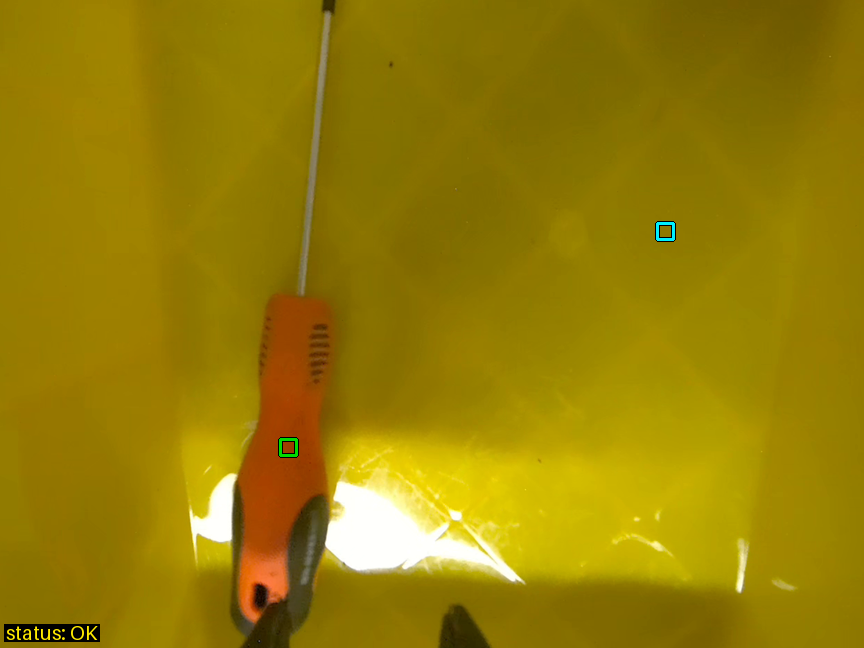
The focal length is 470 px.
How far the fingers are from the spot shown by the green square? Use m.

0.045 m.

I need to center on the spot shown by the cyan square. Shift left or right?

Right.

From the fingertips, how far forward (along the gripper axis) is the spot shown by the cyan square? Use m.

0.052 m.

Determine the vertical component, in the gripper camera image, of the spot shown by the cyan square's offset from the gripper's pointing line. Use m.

Up 0.062 m.

